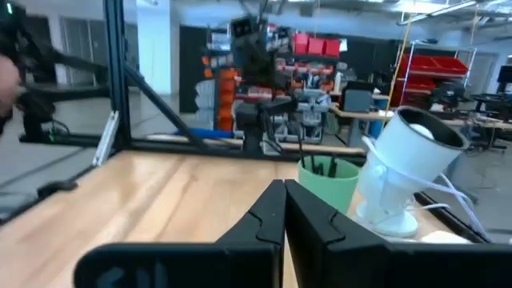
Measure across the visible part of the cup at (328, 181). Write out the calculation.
Actual size ≈ 7.6 cm
Endpoints: (299, 172), (354, 190)
Size in pixels = sqrt((354 - 299)^2 + (190 - 172)^2) = 58 px
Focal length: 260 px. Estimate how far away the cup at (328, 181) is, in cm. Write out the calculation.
Depth = focal length * actual size / size in pixels = 260 * 7.6 / 58 = 34.1 cm
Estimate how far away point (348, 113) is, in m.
2.148
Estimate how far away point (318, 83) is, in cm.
216.6
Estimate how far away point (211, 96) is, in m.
2.621
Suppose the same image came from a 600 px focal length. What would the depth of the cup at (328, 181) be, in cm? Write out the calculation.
Depth = focal length * actual size / size in pixels = 600 * 7.6 / 58 = 78.6 cm
